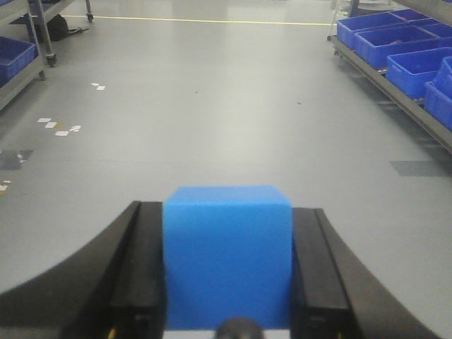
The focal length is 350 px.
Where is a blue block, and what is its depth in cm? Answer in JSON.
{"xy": [228, 234], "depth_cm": 9.4}
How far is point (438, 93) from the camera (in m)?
1.712
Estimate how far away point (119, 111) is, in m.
2.163
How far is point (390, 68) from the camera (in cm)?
211.9
